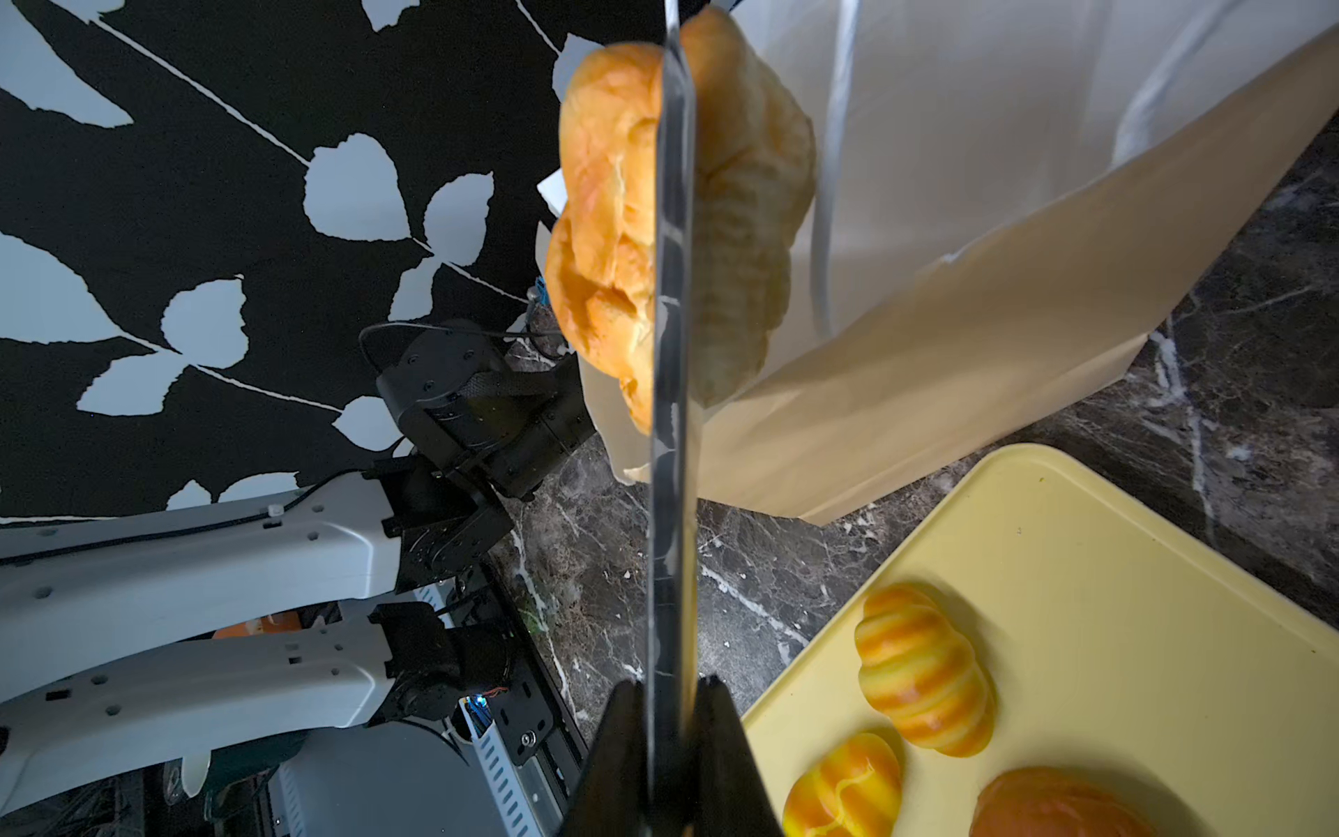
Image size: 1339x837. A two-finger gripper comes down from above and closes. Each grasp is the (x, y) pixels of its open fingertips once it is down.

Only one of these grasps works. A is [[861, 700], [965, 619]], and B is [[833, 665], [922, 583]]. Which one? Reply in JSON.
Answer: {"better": "A", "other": "slips"}

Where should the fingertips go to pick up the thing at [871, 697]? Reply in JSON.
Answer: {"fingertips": [[865, 714], [978, 626]]}

